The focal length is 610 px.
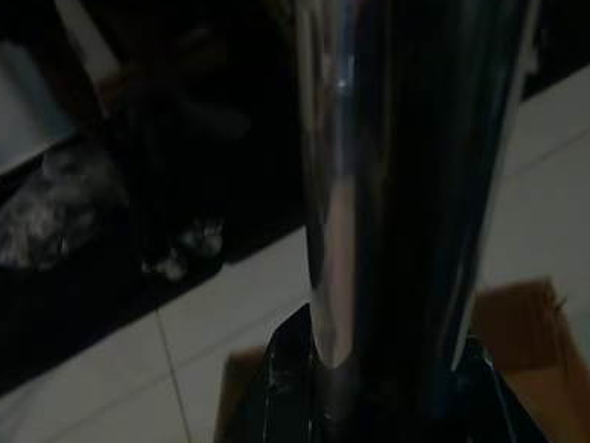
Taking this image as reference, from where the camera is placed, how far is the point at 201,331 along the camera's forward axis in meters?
1.031

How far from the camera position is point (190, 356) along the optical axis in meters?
0.993

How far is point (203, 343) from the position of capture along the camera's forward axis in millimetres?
1006

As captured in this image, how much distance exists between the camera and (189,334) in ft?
3.398

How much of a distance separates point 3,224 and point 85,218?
17.9 centimetres

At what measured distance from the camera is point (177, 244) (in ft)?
3.657

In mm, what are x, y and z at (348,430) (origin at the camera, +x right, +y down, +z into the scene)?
(6, 24, 67)

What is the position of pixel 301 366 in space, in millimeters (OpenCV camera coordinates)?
(1, 19, 76)

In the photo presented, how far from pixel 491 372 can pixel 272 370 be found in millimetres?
28

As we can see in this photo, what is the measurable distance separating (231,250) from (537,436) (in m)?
1.087

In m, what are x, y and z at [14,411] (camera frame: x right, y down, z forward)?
(-0.486, 0.331, 1.046)

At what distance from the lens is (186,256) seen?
114.4cm

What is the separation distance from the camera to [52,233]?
4.315 feet

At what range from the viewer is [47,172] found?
133.8 cm

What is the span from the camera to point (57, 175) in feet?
4.414
